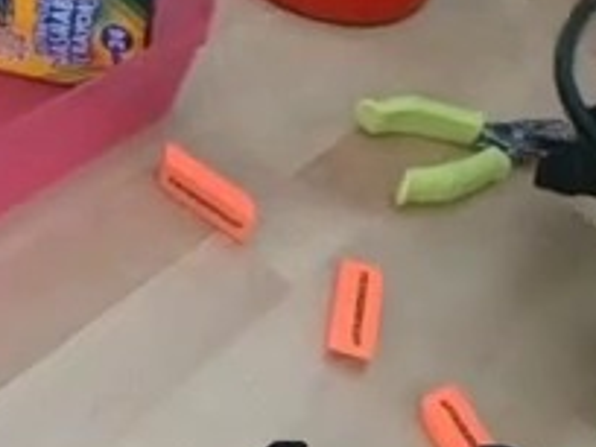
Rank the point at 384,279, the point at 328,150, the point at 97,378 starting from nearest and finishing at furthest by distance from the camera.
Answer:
the point at 97,378 < the point at 384,279 < the point at 328,150

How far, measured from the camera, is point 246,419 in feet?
1.33

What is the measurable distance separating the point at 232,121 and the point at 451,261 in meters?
0.14

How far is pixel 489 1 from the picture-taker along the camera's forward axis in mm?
647

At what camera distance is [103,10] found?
0.46 metres

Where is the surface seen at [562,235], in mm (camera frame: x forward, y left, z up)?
(529, -147, -7)

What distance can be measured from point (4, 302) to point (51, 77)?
0.438ft

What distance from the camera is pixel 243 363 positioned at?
16.66 inches

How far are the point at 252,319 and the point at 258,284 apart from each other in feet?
0.07

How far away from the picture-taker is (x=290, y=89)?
0.54 meters

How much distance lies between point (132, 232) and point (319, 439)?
133mm

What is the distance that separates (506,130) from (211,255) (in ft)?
0.66

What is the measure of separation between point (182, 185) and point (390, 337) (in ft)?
0.41

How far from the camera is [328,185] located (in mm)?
505

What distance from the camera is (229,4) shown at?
0.57m

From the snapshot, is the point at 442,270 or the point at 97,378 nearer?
the point at 97,378

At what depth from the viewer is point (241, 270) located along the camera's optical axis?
455 mm

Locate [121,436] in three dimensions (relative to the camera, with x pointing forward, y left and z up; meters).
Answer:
(0.385, 0.073, -0.088)

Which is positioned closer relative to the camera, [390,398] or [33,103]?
[390,398]

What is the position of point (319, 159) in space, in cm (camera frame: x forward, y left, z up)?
(51.5, -1.2, 3.3)

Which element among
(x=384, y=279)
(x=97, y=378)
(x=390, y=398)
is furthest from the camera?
(x=384, y=279)

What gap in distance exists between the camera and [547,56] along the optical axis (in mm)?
629

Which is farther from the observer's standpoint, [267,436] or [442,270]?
[442,270]
